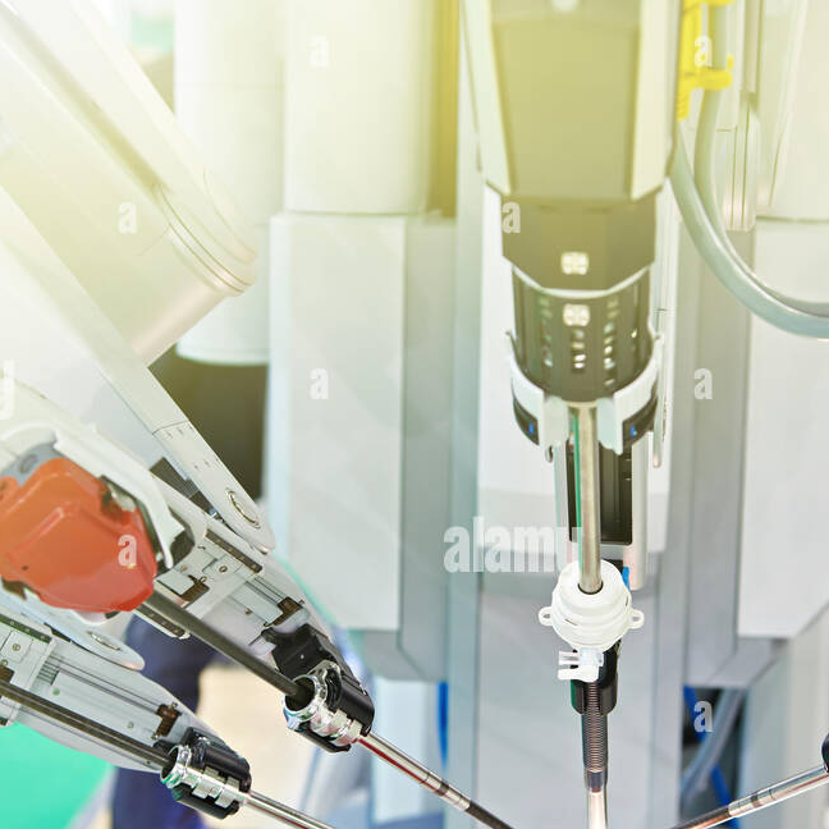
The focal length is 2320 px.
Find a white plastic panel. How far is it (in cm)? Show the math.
Position in the image: (807, 435)
Opposite edges: (791, 635), (828, 225)
Size in pixels = sqrt((828 - 791)^2 + (635 - 225)^2) = 412 px
Actual size ≈ 43.9 cm
Distance from the camera = focal length * actual size / size in pixels = 2320 * 43.9 / 412 = 247.2 cm
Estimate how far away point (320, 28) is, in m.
2.411
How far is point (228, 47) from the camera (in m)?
2.515
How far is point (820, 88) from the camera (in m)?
2.388
